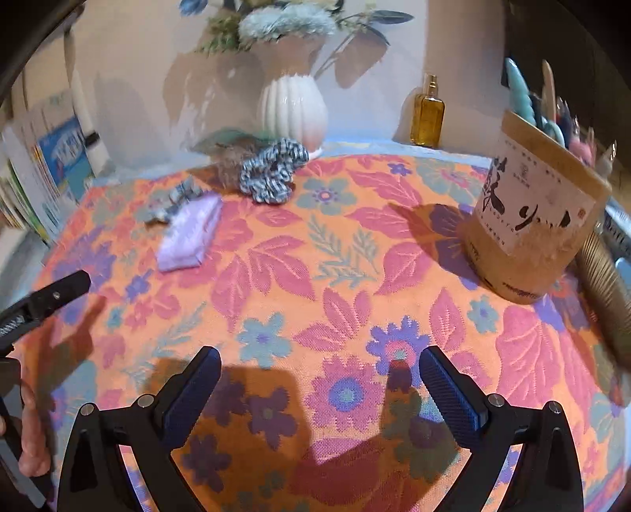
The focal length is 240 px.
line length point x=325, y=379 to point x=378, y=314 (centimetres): 5.2
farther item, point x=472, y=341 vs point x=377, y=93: point x=377, y=93
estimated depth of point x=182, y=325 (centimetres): 14.6
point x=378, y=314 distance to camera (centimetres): 14.7
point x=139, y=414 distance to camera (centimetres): 5.3
